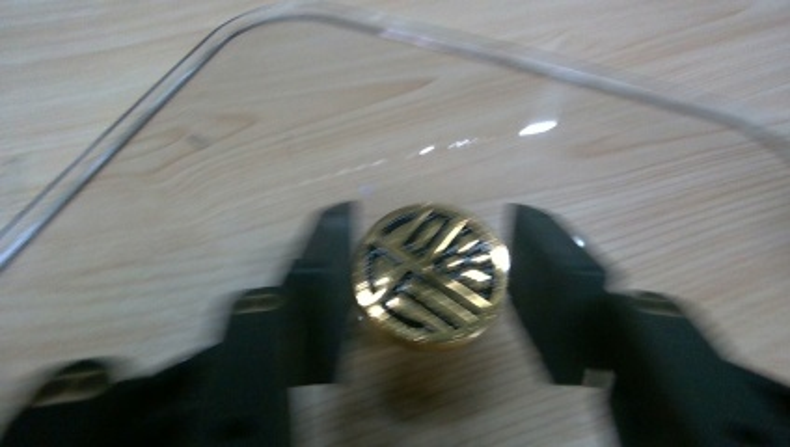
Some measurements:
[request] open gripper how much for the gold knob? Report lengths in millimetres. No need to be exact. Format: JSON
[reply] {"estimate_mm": 27}
